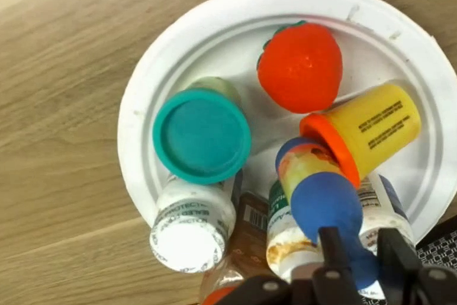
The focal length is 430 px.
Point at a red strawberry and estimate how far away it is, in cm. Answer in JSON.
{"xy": [301, 67], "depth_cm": 21.8}
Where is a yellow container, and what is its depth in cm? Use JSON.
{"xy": [383, 126], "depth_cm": 23.0}
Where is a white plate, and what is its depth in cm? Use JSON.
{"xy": [138, 123], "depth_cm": 25.9}
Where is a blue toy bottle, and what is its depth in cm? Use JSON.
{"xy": [327, 204], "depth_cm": 18.8}
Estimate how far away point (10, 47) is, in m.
0.255
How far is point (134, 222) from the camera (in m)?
0.327
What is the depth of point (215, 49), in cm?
24.4
